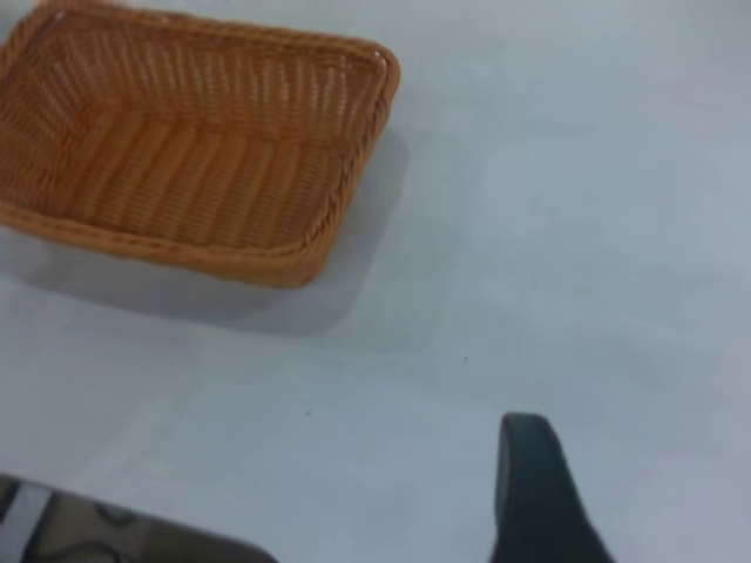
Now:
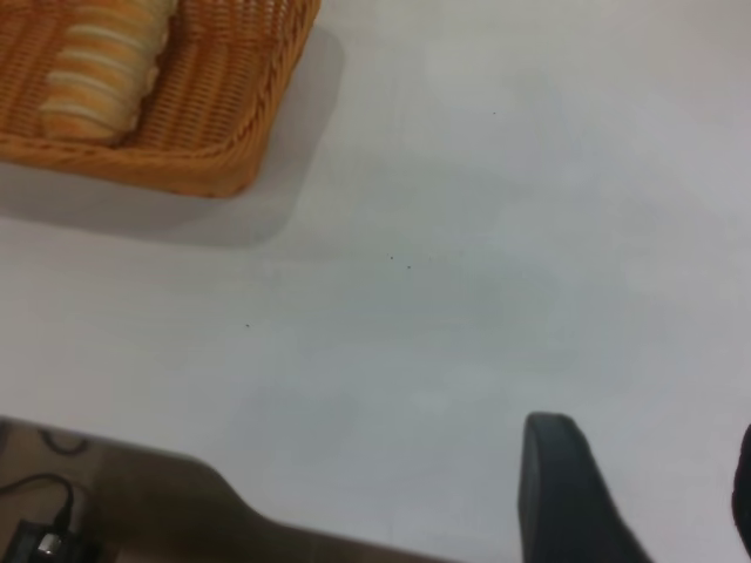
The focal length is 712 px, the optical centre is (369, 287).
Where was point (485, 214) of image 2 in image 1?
[544, 310]
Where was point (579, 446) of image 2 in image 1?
on the gripper
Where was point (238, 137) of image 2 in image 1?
[311, 237]
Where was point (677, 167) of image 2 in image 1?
[737, 268]
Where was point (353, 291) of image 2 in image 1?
[413, 382]
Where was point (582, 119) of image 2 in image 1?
[640, 218]
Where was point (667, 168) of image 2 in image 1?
[727, 269]
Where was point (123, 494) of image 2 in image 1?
out of view
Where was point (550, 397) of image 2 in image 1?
[612, 499]
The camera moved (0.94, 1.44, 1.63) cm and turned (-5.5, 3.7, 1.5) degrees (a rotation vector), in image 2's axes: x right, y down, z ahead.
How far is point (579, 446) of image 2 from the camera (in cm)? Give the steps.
Same point in image 1: it moves with the camera, so can't triangulate
Depth by eye ≈ 10.8 cm
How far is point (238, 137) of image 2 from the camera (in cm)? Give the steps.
Same point in image 1: (311, 237)
Lens distortion: small
With the camera's turn undone = (311, 237) rotated by (5.5, -3.7, -1.5) degrees = (261, 169)
Shift in y = 169 − 137 = 32 px
Pixels from centre = 169 − 287 = -118 px
Depth = (focal length × move down − pixels from centre × move ahead) / shift = (712 × 1.44 − (-118) × 1.63) / 32 = (1025.28 − (-192.34)) / 32 = 1217.62 / 32 = 38.1 cm
